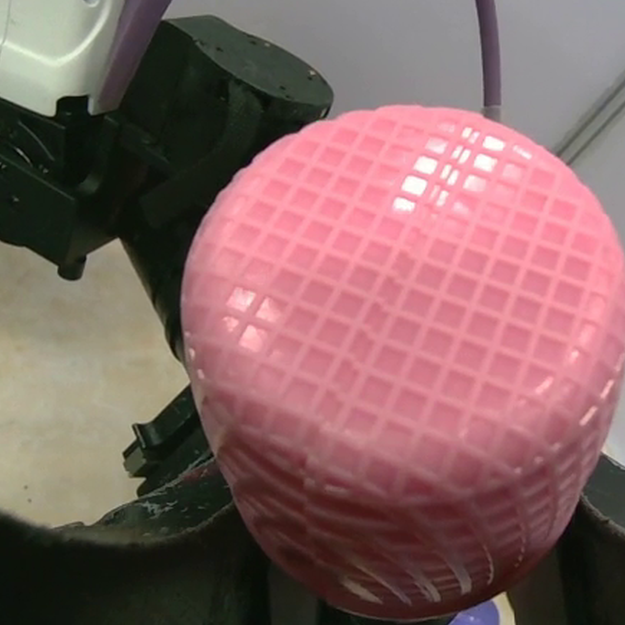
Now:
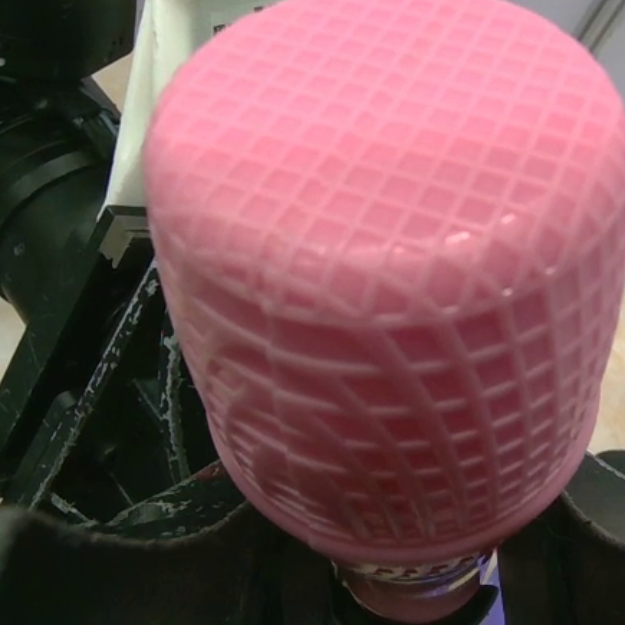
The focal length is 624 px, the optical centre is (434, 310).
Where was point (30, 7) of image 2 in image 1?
hidden
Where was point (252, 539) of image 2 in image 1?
on the gripper
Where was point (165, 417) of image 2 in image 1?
hidden
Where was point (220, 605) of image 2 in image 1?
on the gripper
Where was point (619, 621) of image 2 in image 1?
on the gripper
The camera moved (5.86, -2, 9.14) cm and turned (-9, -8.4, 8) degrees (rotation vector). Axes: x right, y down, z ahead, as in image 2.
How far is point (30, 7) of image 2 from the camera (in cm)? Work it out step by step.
In image 1: hidden, so can't triangulate
Depth ≈ 14.2 cm
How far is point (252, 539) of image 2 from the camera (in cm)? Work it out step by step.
In image 1: it moves with the camera, so can't triangulate
Depth ≈ 6.9 cm
